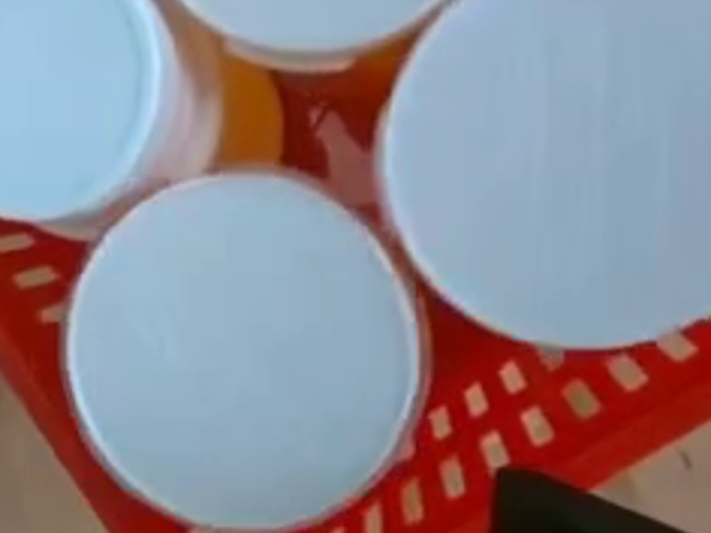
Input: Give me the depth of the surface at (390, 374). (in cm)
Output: About 12.2 centimetres.
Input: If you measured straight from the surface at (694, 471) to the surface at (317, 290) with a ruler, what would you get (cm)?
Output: It's about 9.5 centimetres.
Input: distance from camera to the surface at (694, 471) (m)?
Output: Somewhere near 0.186 metres.
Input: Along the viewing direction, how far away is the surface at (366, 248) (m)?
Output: Roughly 0.121 metres from the viewpoint.
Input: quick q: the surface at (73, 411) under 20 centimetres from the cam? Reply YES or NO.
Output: YES
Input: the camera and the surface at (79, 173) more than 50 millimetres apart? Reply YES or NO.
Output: YES
